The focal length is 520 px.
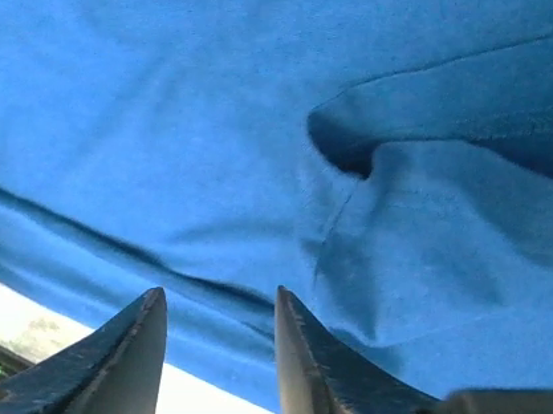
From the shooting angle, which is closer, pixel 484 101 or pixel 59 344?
pixel 484 101

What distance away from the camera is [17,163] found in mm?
284

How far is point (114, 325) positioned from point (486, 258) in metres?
0.119

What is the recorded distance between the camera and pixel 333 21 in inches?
5.92

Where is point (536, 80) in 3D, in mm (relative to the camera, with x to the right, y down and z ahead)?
(64, -31, 134)

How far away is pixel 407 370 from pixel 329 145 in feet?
0.361

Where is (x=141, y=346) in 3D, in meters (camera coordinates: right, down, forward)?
(-0.029, 0.030, 0.107)

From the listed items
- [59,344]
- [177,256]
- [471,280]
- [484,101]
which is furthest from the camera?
[59,344]

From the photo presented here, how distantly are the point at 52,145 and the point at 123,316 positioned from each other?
170 millimetres

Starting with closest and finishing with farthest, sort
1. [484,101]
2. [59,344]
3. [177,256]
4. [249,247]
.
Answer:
1. [484,101]
2. [249,247]
3. [177,256]
4. [59,344]

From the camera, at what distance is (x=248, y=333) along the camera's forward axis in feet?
0.854

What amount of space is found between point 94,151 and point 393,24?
15.5cm

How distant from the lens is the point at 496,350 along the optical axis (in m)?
0.196

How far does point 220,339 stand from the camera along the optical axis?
278 mm

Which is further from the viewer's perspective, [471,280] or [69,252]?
[69,252]

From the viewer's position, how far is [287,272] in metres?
0.225

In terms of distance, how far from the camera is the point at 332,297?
202 mm

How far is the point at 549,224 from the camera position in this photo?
153mm

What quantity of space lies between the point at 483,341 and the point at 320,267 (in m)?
0.066

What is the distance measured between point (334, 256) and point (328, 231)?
0.010 meters

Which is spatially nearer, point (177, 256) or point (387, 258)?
point (387, 258)

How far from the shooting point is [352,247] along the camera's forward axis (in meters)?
0.194

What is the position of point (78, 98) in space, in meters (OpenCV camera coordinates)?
(-0.086, -0.047, 0.224)
